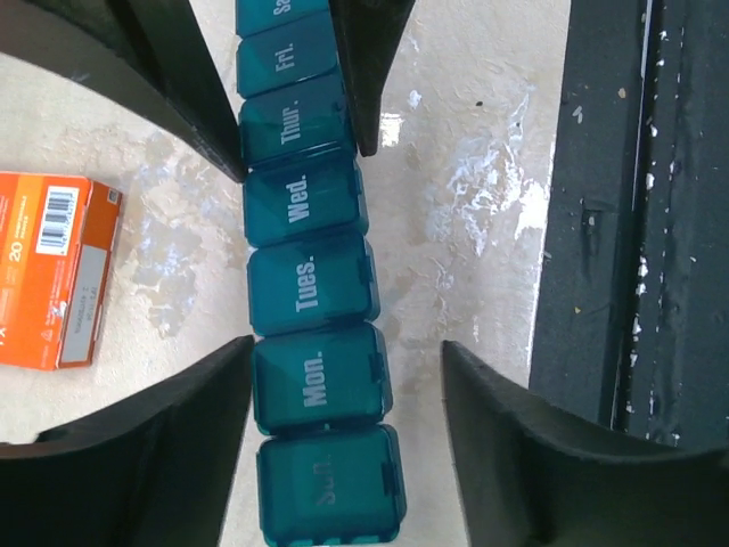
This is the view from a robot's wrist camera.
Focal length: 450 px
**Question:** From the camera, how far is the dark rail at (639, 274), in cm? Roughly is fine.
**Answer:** 20

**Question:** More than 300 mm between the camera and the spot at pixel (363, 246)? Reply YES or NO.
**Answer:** NO

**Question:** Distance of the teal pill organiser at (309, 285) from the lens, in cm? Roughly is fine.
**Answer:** 14

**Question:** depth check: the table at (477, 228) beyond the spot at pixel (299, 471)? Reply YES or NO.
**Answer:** YES

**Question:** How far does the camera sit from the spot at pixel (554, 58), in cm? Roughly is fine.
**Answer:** 22

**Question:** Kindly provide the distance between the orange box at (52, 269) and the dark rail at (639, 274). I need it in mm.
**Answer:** 281

